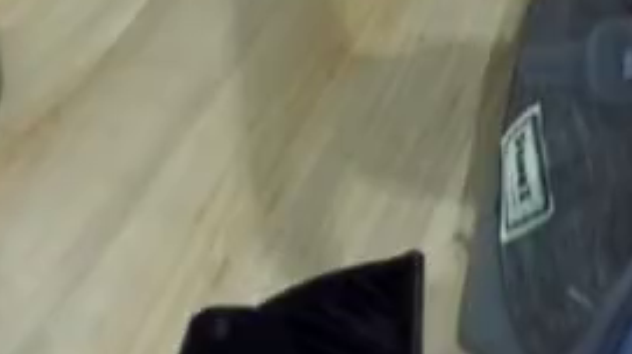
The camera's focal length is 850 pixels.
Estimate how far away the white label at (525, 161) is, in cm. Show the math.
True size ≈ 3.5 cm
Edge pixels: (525, 110), (525, 234)
Size in the image = 234 − 110 = 124 px
Depth = focal length × true size / size in the image = 850 × 3.5 / 124 = 24.0 cm
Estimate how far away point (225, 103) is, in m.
0.309
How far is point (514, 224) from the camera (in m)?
0.238
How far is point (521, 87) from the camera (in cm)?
24.4
